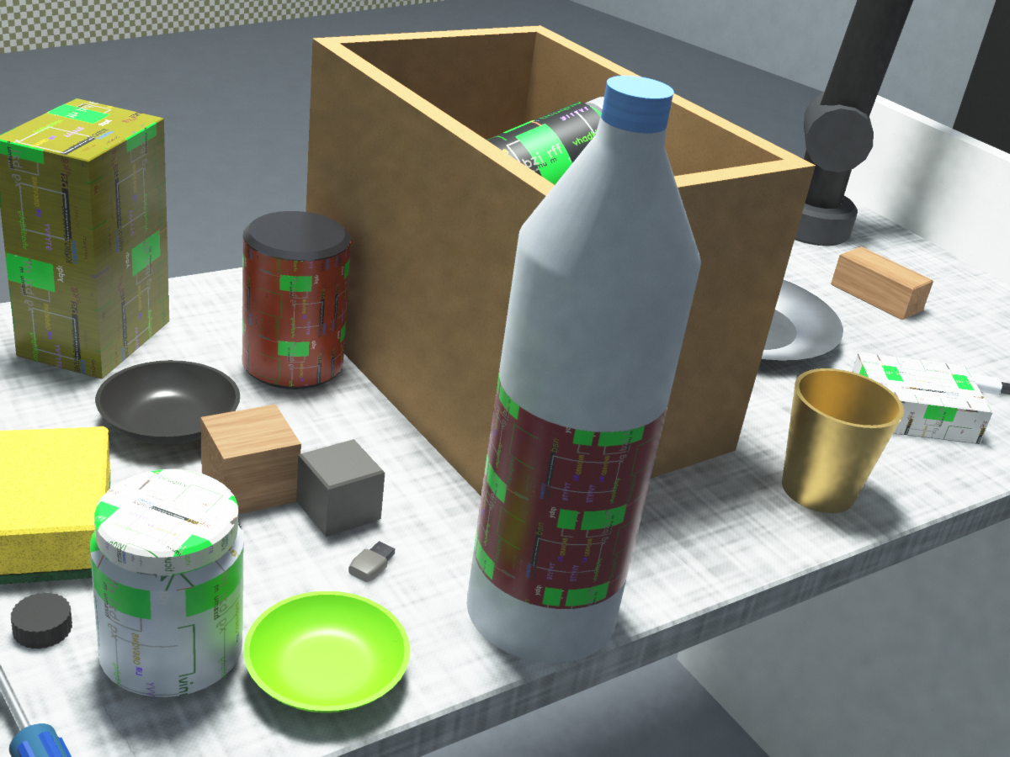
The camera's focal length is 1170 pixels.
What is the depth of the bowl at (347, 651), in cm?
59.9
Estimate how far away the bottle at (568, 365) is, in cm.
57.1
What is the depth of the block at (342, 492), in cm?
71.0
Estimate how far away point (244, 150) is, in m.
3.229
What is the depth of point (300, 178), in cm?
311.5
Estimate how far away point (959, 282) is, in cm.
115.3
